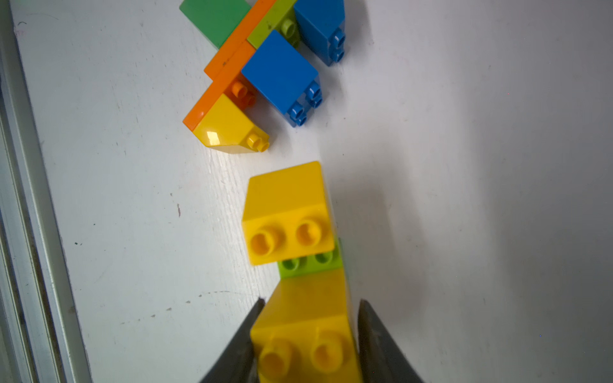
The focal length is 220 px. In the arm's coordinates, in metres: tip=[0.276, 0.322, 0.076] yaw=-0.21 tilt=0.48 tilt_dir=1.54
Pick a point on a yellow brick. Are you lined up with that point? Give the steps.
Yellow brick: at (305, 325)
Where the gripper would land: (308, 312)
Gap right in the picture ≈ 0.002 m
Gap up in the picture ≈ 0.011 m (measured parallel to the ground, though from here the point appears below the landing spot)
Picture right, in the arm's axes = (cos(yaw), sin(yaw)) = (cos(-0.21), sin(-0.21)) = (0.978, -0.208)
Picture up, in the arm's axes = (-sin(yaw), cos(yaw)) = (0.208, 0.978)
Move = gap right × picture right + gap up × picture up = 0.002 × (0.978, -0.208) + 0.011 × (0.208, 0.978) = (0.004, 0.010) m
New position = tip + move = (0.276, 0.322) + (0.004, 0.010) = (0.280, 0.332) m
Distance to move = √(0.004² + 0.010²) = 0.011 m
Lined up (within 0.02 m)? 0.011 < 0.02, so yes
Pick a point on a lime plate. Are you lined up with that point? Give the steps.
Lime plate: at (310, 266)
Where the gripper would land: (308, 312)
Gap right in the picture ≈ 0.001 m
Gap up in the picture ≈ 0.020 m
Picture right, in the arm's axes = (cos(yaw), sin(yaw)) = (cos(-0.21), sin(-0.21)) = (0.978, -0.208)
Picture up, in the arm's axes = (-sin(yaw), cos(yaw)) = (0.208, 0.978)
Move = gap right × picture right + gap up × picture up = 0.001 × (0.978, -0.208) + 0.020 × (0.208, 0.978) = (0.005, 0.019) m
New position = tip + move = (0.276, 0.322) + (0.005, 0.019) = (0.281, 0.341) m
Distance to move = √(0.005² + 0.019²) = 0.01965 m
Lined up (within 0.02 m)? 0.01965 < 0.02, so yes
